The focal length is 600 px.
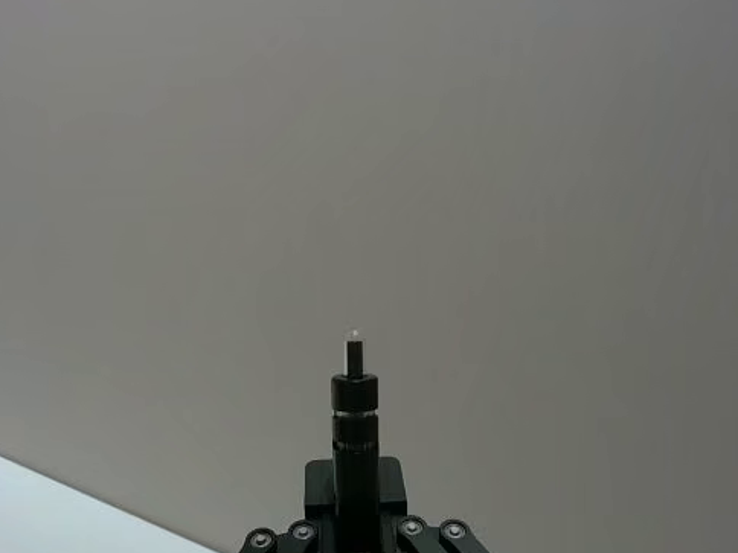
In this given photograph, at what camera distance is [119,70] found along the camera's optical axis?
1.291 feet

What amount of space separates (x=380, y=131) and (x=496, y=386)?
0.16 metres

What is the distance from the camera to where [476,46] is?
0.32m

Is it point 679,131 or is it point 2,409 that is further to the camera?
point 2,409

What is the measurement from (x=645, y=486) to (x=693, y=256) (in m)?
0.12

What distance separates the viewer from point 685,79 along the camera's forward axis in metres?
0.29

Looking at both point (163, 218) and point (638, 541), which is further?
point (163, 218)

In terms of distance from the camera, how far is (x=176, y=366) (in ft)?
1.34

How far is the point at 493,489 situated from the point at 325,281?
0.16 meters

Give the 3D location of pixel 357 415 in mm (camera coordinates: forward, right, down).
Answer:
(134, -3, 31)

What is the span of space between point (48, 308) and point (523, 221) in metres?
0.35

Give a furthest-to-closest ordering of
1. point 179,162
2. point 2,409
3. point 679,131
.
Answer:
point 2,409, point 179,162, point 679,131

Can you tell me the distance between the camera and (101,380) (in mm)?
433

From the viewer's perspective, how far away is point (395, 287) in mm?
349

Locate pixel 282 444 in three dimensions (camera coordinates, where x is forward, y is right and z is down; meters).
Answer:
(0.392, -0.057, 0.111)

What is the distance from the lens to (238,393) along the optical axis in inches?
15.60

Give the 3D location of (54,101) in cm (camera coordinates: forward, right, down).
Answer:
(41.8, -22.4, -12.5)

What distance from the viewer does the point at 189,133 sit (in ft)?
1.25

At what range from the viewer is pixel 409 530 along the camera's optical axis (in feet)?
0.41

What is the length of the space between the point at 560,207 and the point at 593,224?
0.060 ft

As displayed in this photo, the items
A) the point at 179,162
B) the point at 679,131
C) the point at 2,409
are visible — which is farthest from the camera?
the point at 2,409

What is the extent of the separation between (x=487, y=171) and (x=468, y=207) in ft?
0.07

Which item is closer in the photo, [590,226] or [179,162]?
[590,226]
